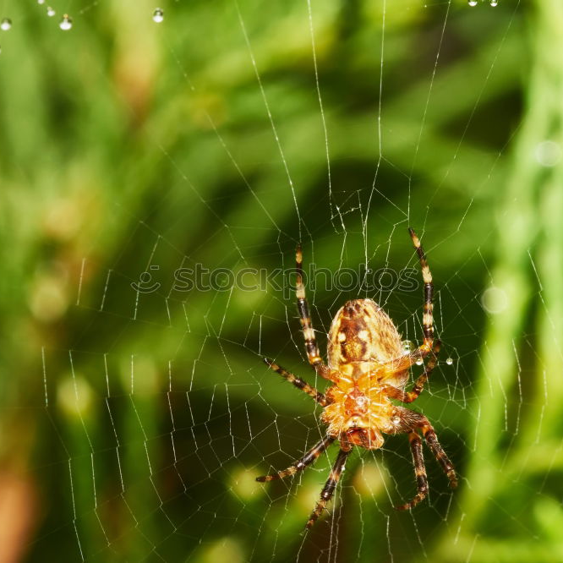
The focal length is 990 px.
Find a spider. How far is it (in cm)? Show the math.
Position in the image: (366, 384)
Edges: (308, 528), (409, 229)
Apparent span = √((409 − 308)² + (528 − 229)²) = 316 px
True span ≈ 2.9 cm
Distance from the camera = focal length × true span ÷ apparent span = 990 × 2.9 ÷ 316 = 9.1 cm
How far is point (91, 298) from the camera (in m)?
0.078
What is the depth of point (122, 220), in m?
0.077
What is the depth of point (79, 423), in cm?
6.9
